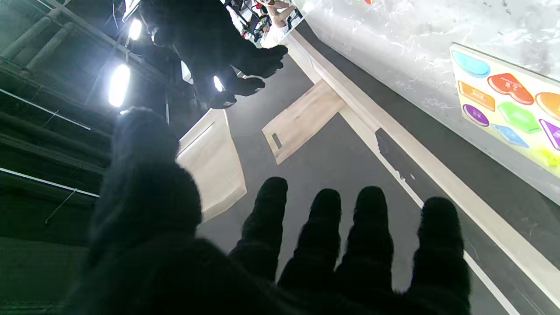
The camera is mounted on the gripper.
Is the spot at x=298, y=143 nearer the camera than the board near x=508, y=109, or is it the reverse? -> the board near x=508, y=109
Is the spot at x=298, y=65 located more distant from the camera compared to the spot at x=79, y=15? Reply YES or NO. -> NO
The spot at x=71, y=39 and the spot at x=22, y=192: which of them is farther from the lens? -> the spot at x=71, y=39
